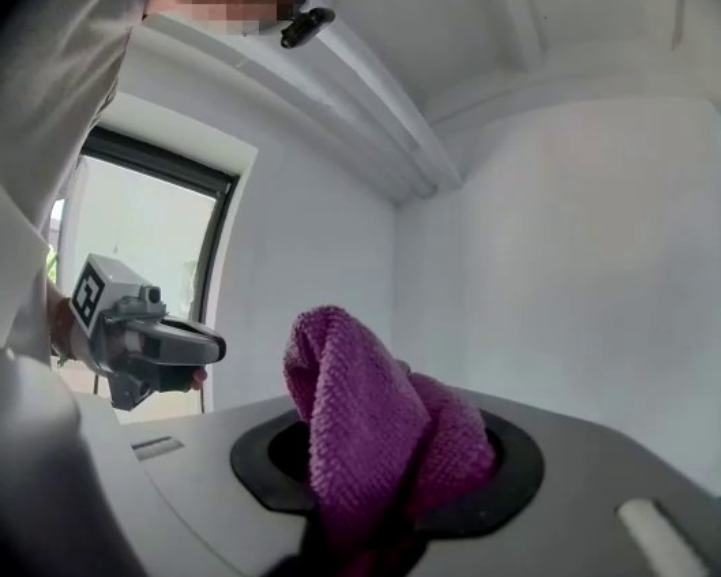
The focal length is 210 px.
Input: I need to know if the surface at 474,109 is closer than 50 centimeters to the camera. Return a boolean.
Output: false
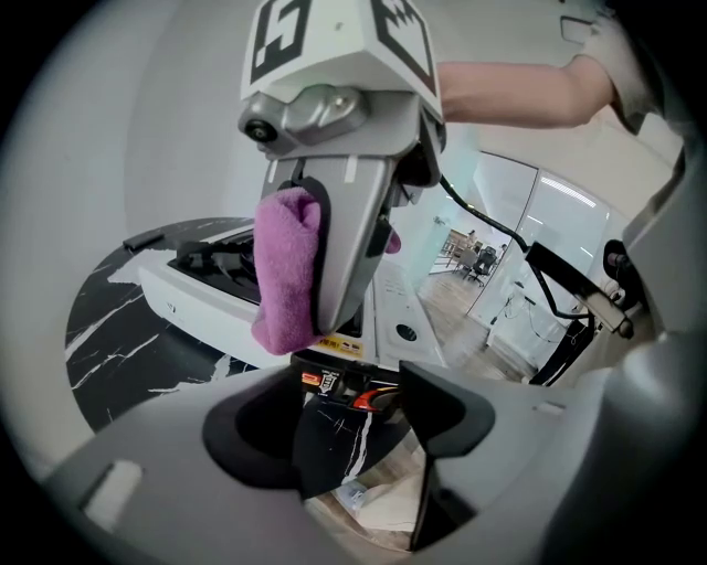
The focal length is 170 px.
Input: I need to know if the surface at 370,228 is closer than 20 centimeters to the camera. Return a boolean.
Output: true
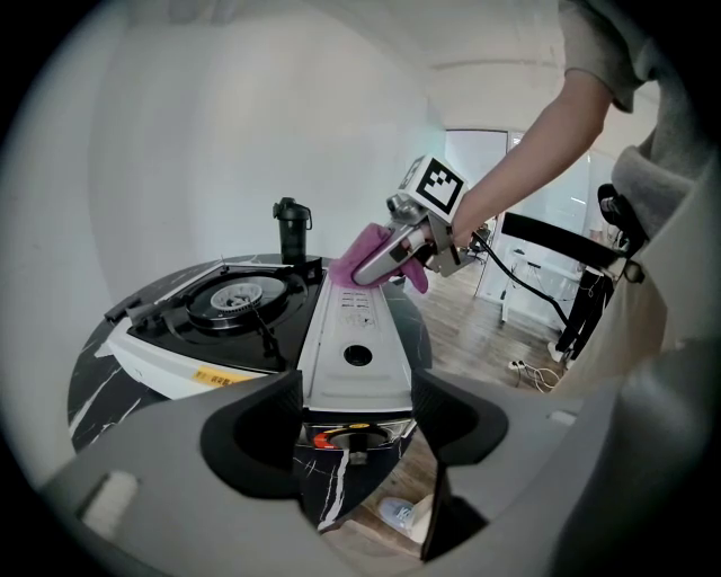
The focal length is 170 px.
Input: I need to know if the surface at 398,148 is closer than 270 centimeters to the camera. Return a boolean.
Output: true
